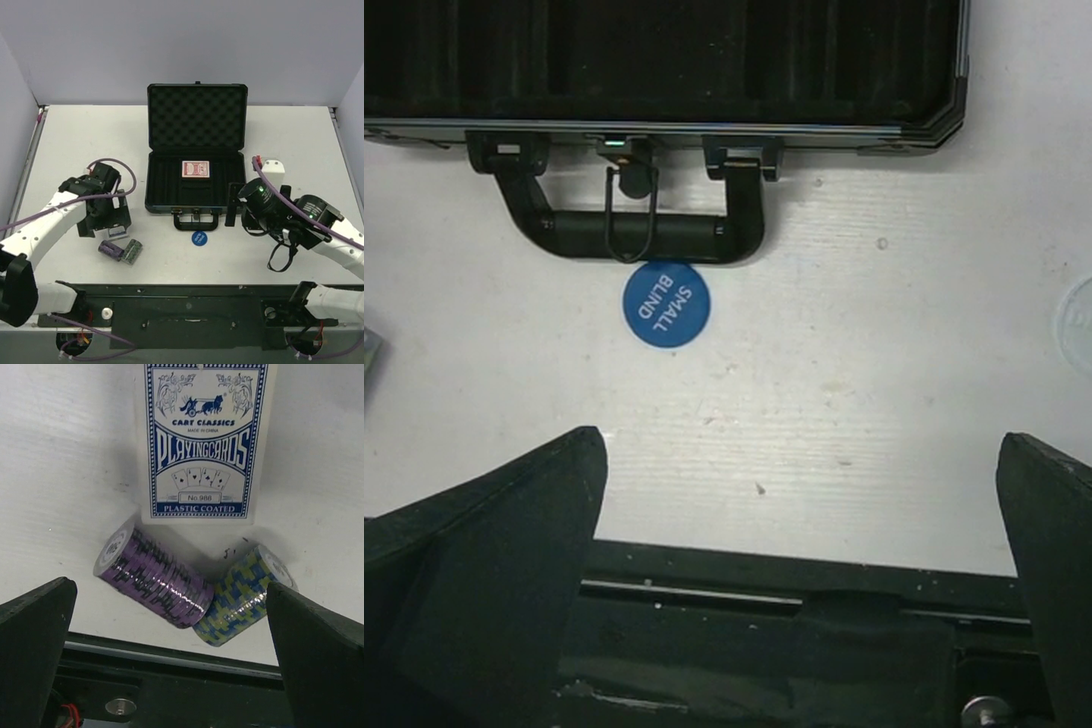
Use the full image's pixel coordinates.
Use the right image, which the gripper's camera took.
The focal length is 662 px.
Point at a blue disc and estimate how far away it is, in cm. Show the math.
Position in the image: (666, 303)
Endpoints: (622, 305), (710, 305)
Size in pixels = 710 - 622 = 88 px
Real size ≈ 5.0 cm
Depth = focal length * real size / size in pixels = 662 * 5.0 / 88 = 37.6 cm
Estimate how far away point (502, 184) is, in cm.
33.3
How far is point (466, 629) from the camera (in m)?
0.089
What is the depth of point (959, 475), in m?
0.355
